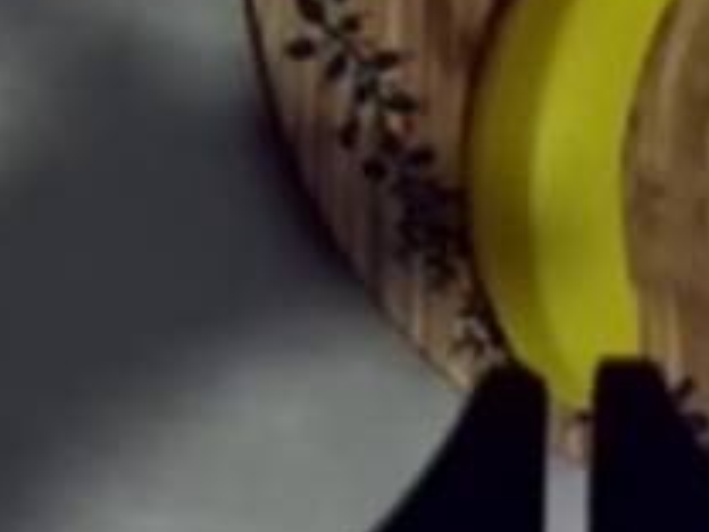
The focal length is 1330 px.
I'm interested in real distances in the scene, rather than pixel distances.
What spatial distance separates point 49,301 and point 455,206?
0.326 feet

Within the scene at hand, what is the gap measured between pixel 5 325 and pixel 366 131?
9.7cm

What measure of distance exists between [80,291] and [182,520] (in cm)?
6.1

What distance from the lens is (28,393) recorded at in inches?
12.15

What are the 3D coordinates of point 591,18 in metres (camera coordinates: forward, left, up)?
(0.289, -0.052, 0.055)

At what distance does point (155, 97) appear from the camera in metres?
0.307

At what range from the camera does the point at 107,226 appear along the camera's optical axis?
0.308m

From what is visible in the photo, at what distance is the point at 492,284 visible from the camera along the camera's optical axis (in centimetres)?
30.3

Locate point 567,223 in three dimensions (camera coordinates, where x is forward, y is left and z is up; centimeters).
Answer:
(29.0, -4.7, 0.9)

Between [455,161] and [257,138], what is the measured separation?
47 millimetres

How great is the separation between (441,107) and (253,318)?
0.067 meters

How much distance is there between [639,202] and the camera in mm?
335

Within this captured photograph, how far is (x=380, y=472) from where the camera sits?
1.078ft

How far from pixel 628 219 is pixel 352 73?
0.274ft

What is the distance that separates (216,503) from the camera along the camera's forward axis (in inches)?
12.64

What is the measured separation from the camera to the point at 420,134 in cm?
31.2

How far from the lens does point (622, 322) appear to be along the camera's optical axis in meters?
0.300

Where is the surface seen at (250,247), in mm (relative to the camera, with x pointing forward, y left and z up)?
(316, 25, 4)
